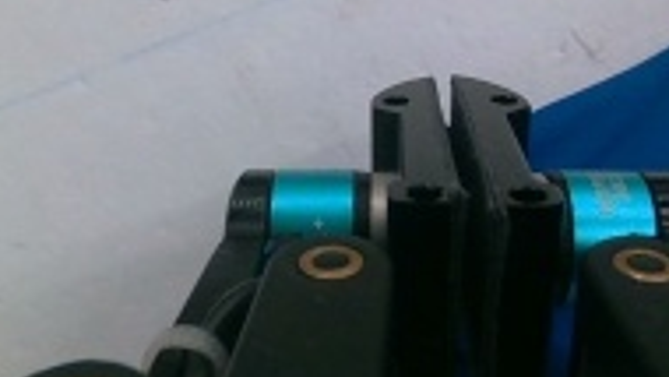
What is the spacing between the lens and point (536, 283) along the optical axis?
82mm

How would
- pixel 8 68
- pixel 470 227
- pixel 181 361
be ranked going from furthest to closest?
pixel 8 68, pixel 470 227, pixel 181 361

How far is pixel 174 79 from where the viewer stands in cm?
14.1

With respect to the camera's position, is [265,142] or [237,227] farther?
[265,142]

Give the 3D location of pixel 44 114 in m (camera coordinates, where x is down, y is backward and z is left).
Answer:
(-0.013, -0.137, 0.051)

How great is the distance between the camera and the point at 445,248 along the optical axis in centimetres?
8.4

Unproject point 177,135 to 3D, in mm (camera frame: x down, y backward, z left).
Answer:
(-9, -136, 27)

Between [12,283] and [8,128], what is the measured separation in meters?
0.029

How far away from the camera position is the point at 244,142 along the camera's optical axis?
13.6 centimetres

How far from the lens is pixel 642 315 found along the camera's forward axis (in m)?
0.067

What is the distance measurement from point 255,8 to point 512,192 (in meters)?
0.082

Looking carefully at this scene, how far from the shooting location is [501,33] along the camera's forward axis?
5.80 inches

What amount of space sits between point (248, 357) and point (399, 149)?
41 millimetres

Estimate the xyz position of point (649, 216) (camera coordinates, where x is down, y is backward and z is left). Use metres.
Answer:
(0.003, -0.085, -0.036)

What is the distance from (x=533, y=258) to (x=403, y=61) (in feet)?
0.231

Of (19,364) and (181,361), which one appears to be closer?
(181,361)

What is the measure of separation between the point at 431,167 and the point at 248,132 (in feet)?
0.182

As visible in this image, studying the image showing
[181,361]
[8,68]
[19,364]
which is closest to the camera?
[181,361]

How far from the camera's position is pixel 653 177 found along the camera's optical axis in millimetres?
89

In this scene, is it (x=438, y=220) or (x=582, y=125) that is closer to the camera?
(x=438, y=220)

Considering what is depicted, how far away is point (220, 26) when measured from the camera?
0.146 metres

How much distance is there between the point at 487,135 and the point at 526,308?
0.022 metres

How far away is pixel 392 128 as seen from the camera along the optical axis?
103 mm
